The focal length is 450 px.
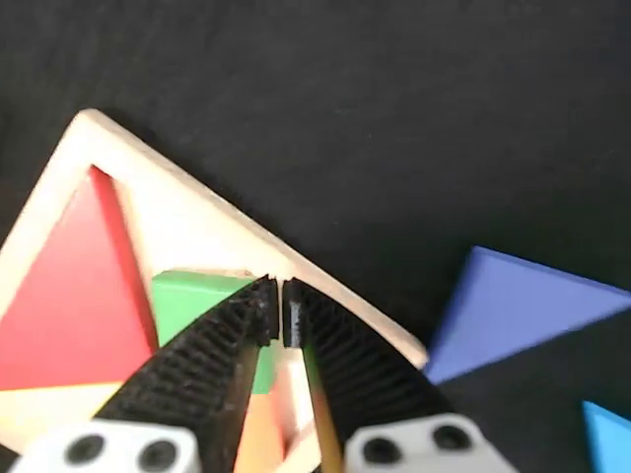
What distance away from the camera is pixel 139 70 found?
0.12 meters

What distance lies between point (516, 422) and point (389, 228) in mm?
90

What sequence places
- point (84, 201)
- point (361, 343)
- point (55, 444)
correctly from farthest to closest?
point (84, 201)
point (361, 343)
point (55, 444)

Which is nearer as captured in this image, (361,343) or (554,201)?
(361,343)

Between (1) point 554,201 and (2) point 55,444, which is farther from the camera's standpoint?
(1) point 554,201

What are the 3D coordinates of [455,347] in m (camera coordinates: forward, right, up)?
(0.141, 0.045, -0.037)

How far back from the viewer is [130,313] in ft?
0.48

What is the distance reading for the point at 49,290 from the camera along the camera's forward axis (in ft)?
0.47

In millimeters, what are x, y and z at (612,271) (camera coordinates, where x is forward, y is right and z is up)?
(142, 96, -13)

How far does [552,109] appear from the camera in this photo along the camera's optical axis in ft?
0.41

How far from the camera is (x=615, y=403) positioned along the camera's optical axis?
16.0cm

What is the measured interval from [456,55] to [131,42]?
0.289 ft

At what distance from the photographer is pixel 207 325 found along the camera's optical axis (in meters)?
0.11

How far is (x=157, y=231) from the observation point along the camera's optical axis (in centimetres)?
13.9

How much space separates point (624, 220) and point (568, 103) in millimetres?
42

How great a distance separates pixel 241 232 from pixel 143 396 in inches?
2.41

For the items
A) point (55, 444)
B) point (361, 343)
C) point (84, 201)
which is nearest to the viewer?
point (55, 444)

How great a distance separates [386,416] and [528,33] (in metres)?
0.10

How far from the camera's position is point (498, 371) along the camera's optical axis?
15.6cm

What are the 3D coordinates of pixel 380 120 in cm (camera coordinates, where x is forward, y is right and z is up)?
(12.7, 2.0, 3.1)

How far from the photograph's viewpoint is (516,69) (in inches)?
4.81

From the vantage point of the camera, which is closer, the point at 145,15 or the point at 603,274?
the point at 145,15

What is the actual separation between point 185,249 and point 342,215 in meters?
0.05
